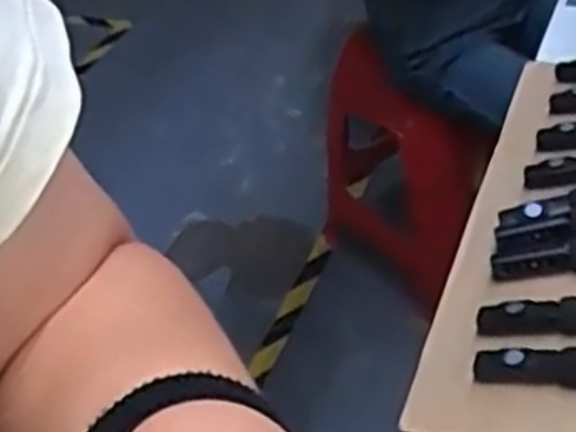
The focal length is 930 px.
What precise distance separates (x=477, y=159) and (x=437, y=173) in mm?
109

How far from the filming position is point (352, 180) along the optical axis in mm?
2001

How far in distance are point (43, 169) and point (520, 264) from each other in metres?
0.315

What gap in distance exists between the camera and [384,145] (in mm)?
1896

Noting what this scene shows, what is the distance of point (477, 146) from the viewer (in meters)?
1.447

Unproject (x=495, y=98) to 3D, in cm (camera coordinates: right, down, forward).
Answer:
(30.5, -17.4, 133.8)

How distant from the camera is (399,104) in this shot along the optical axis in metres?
1.532

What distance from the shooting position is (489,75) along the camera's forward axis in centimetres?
136.0

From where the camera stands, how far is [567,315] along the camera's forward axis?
0.494 meters

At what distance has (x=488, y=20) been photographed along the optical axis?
1375mm

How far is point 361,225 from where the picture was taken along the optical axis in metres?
1.841

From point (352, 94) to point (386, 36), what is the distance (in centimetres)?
18.7

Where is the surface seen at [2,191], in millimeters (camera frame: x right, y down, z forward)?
(-81, -8, 289)

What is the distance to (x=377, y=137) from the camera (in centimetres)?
187.2

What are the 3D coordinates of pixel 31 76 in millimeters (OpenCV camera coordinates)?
(-77, -43, 300)
